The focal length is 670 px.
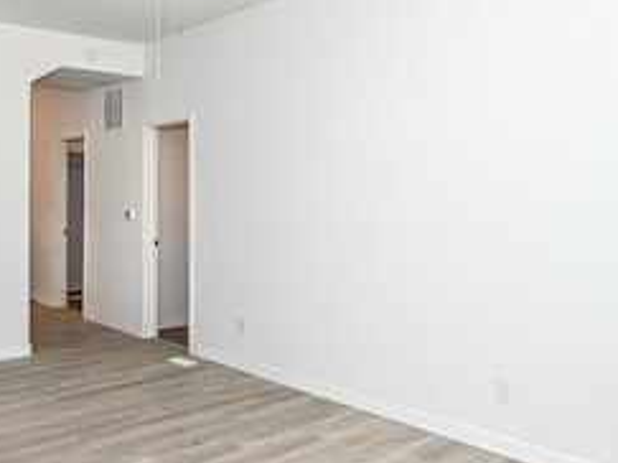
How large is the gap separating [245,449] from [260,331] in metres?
1.51

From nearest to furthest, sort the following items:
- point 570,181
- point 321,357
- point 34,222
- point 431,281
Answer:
point 570,181
point 431,281
point 321,357
point 34,222

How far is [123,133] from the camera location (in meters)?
6.65

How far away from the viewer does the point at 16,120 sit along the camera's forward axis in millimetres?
5699

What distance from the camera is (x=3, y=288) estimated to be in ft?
18.6

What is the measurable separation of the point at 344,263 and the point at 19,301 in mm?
2958

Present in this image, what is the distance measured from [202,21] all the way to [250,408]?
313cm

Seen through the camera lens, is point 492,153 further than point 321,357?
No

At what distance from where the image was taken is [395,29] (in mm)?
4120

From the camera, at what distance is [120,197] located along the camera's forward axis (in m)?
6.73

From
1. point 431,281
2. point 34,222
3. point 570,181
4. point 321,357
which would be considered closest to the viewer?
point 570,181

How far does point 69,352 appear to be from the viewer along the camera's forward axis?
5.93m

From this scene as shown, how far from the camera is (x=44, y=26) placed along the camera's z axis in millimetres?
5662

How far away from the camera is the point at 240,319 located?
5.48 metres

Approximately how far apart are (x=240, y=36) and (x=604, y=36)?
294 centimetres

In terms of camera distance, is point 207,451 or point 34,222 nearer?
point 207,451

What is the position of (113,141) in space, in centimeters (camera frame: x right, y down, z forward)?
(-200, -94, 681)

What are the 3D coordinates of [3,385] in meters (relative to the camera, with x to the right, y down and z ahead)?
(-2.19, 1.08, 4.94)

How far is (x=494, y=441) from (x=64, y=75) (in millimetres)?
4935

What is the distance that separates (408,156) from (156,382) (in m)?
2.52

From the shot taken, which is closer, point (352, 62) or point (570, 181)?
point (570, 181)

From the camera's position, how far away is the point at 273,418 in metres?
4.33

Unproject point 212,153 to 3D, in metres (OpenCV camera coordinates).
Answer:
(-0.81, -0.67, 5.63)
